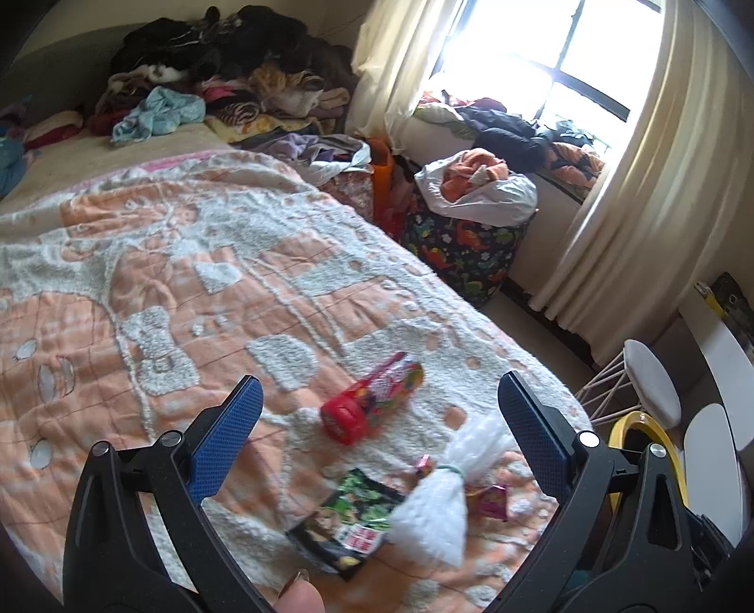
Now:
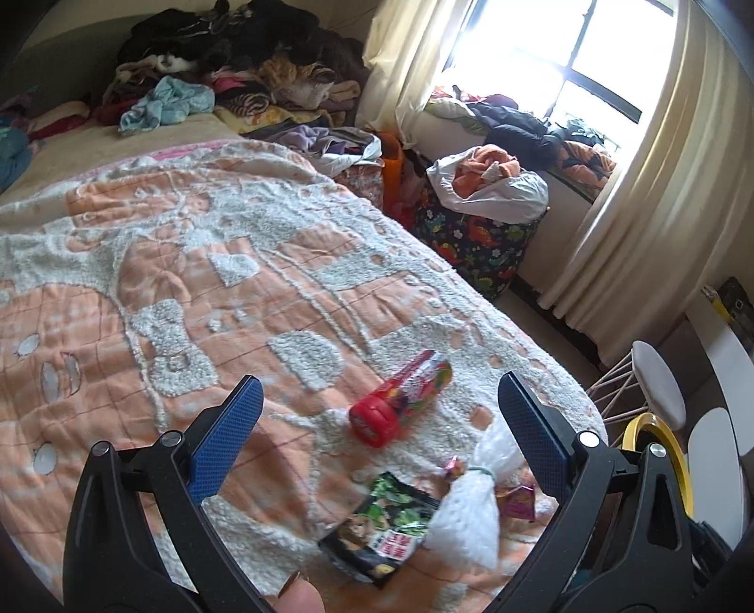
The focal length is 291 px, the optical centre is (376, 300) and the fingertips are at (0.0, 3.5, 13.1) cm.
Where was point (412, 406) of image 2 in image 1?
[380, 405]
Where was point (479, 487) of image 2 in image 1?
[445, 485]
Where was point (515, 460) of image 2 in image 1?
[485, 460]
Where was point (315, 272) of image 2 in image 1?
[294, 278]
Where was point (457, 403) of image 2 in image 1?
[430, 403]
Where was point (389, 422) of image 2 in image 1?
[357, 420]
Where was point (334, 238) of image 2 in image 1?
[314, 245]
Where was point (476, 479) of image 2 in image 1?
[442, 477]
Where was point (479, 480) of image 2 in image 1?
[446, 478]
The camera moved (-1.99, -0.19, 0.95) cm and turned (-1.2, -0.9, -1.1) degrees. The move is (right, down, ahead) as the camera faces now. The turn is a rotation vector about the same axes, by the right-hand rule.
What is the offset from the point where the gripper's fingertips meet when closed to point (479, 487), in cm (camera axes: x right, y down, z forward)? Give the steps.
In image 1: (445, 485)
Lens distortion: too large to triangulate
Estimated depth ≈ 14.6 cm
Right of the camera ≈ 6.5 cm
Down from the camera ≈ 11.8 cm
From the fingertips = (right, down, depth) - fingertips = (6.5, 11.8, 14.6) - (0.0, 3.5, 13.1) = (6.5, 8.3, 1.5) cm
Between the fingers? no
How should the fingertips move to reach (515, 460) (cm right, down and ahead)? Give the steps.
In image 1: (485, 460)
Lens distortion: too large to triangulate
Estimated depth ≈ 16.7 cm
Right of the camera ≈ 9.9 cm
Down from the camera ≈ 11.5 cm
From the fingertips = (right, down, depth) - fingertips = (9.9, 11.5, 16.7) - (0.0, 3.5, 13.1) = (9.9, 8.0, 3.6) cm
Between the fingers? no
